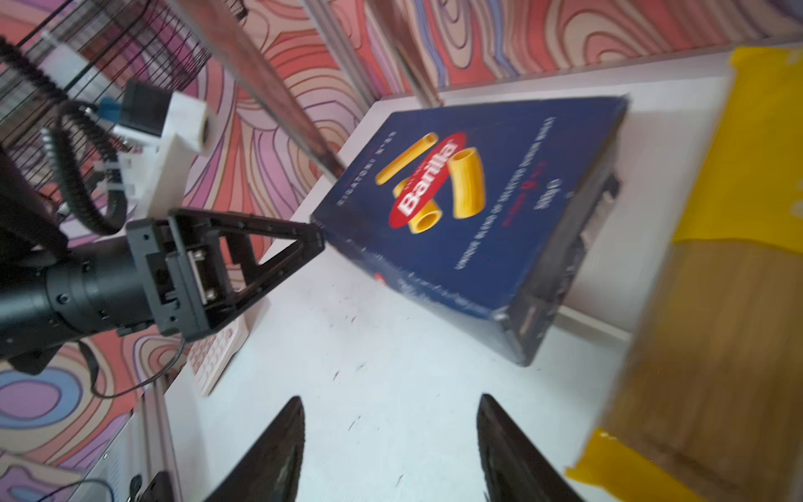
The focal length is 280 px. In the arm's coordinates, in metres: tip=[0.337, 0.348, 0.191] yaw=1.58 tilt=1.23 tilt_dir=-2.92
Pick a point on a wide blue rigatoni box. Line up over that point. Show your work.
Wide blue rigatoni box: pixel (466, 204)
Where the gripper would land: (500, 460)
Gap right in the image ≈ 0.040 m (measured in the arm's xy plane; from this camera angle, the point appears left of the landing spot)
Gap up in the image ≈ 0.110 m
Image right, in the arm's axes = (cos(yaw), sin(yaw)) = (cos(1.58), sin(1.58)) = (-0.009, 1.000)
Image up, in the arm's axes = (-sin(yaw), cos(yaw)) = (-1.000, -0.009)
Move = gap right × image right + gap up × image up = 0.040 × (-0.009, 1.000) + 0.110 × (-1.000, -0.009) = (-0.110, 0.039) m
New position = tip + move = (0.337, 0.348) + (-0.110, 0.039) = (0.227, 0.387) m
Distance to move = √((-0.110)² + 0.039²) = 0.117 m
Already lined up (within 0.02 m)? 0.117 ≥ 0.02, so no
